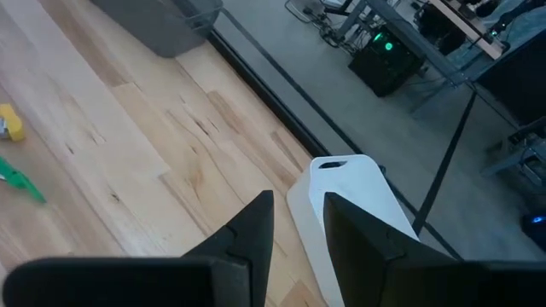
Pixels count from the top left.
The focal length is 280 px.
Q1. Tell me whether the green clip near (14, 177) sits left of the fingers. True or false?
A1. True

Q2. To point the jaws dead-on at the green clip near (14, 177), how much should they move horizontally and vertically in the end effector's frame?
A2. 10.3 in to the left / 2.3 in down

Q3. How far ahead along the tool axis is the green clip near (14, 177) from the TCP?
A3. Approx. 5.7 in

